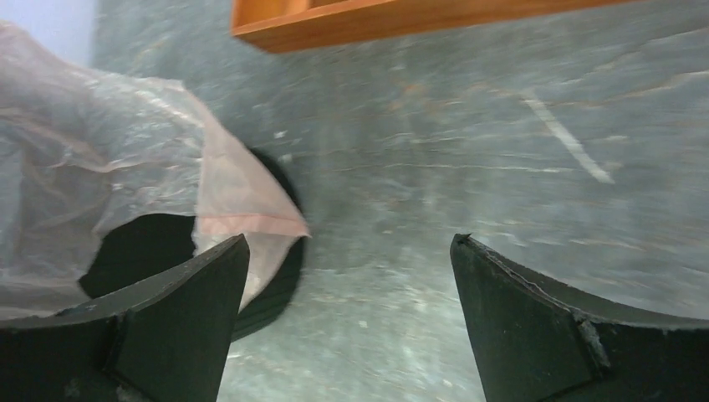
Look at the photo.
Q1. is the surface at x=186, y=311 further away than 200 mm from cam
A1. No

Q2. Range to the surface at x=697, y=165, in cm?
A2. Approximately 17.3 cm

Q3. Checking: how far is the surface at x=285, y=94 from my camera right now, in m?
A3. Approximately 0.336 m

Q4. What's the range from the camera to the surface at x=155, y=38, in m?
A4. Approximately 0.483 m

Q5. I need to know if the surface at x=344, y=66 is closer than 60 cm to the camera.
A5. Yes

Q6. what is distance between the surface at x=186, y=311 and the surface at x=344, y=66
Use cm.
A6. Approximately 24.9 cm

